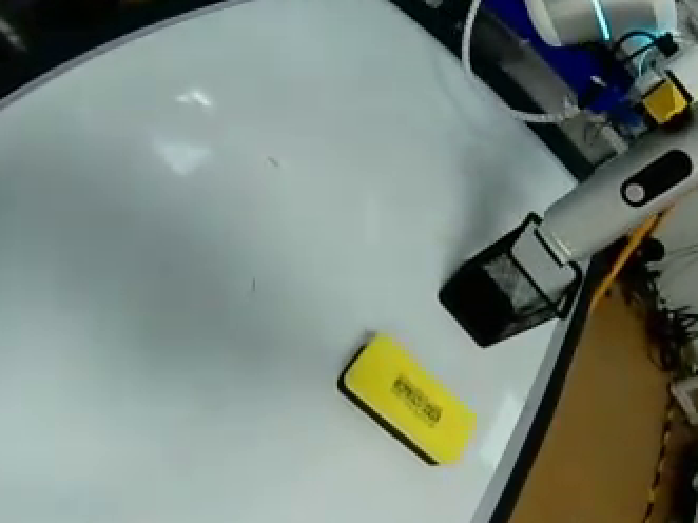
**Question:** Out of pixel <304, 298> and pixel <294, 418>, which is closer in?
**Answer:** pixel <294, 418>

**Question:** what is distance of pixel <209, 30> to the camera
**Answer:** 0.451 m

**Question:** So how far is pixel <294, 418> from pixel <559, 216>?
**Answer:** 0.243 m

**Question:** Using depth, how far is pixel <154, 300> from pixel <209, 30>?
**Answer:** 0.335 m

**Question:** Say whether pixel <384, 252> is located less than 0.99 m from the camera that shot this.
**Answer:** yep

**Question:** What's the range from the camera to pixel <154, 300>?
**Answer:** 0.296 m

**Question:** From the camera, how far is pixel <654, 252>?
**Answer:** 1.790 m

